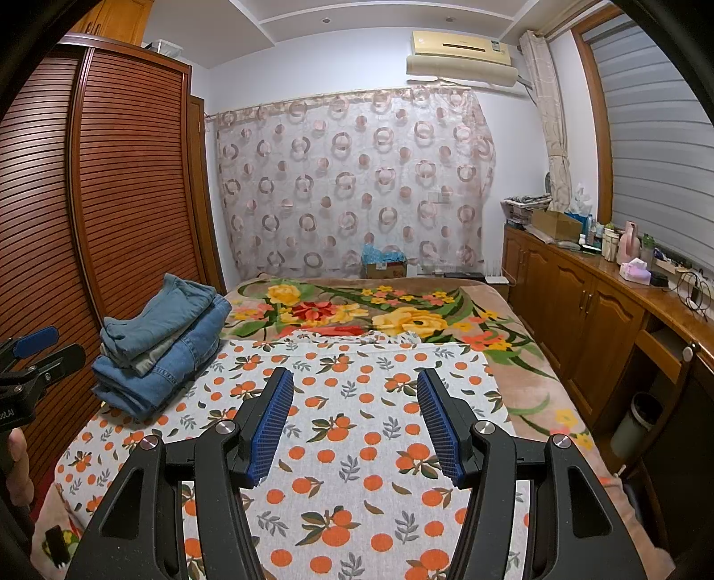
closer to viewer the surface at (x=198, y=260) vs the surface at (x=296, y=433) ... The surface at (x=296, y=433).
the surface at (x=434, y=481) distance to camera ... 22.0 cm.
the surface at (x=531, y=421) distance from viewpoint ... 50.6 cm.
